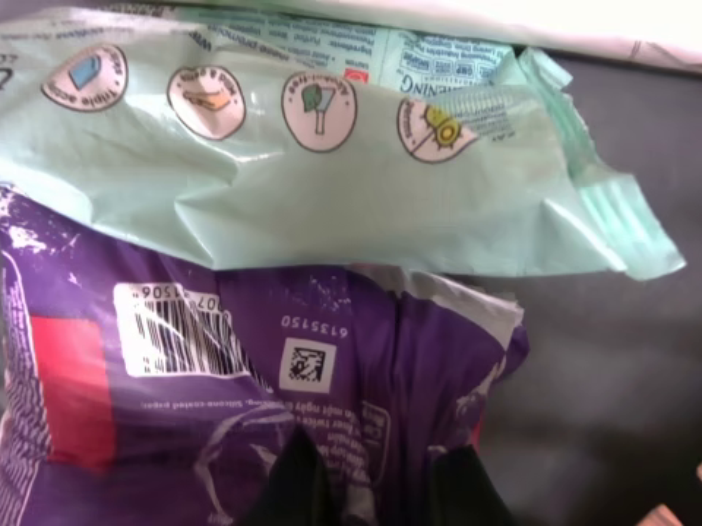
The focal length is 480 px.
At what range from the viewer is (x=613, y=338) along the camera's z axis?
0.398 feet

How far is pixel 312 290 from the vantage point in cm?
9.5

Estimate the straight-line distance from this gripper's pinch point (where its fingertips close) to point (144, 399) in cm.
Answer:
4.5

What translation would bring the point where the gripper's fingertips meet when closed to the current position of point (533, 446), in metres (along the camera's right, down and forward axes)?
(0.050, 0.018, 0.037)

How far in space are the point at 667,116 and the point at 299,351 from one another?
0.101 meters

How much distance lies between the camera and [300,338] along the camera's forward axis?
0.092 metres

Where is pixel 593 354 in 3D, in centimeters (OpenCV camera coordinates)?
(6.4, 2.4, 12.3)

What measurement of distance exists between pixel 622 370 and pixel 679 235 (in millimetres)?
37

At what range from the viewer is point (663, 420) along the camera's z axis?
120 mm

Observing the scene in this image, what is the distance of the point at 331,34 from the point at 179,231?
0.205ft

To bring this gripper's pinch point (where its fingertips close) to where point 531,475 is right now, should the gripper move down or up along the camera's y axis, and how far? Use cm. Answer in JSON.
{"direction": "down", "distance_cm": 2.7}

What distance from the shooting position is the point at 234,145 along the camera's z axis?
96mm

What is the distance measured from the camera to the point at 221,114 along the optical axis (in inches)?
3.78

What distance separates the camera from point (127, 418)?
0.100 meters

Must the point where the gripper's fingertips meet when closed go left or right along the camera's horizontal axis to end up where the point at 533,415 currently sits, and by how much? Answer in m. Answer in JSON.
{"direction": "right", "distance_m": 0.049}

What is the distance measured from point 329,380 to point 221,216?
0.038 m

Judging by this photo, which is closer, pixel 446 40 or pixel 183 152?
pixel 183 152

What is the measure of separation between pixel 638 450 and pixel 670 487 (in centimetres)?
1.1

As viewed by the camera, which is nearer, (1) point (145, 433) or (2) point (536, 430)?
(1) point (145, 433)

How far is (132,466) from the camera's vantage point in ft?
0.328

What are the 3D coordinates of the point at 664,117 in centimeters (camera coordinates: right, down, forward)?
(7.4, -3.5, 11.0)

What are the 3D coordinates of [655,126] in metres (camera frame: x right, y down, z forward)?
(0.073, -0.033, 0.110)

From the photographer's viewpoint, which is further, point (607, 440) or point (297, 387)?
point (607, 440)

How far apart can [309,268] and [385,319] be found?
1.9 cm

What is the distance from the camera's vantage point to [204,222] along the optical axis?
9.5 cm
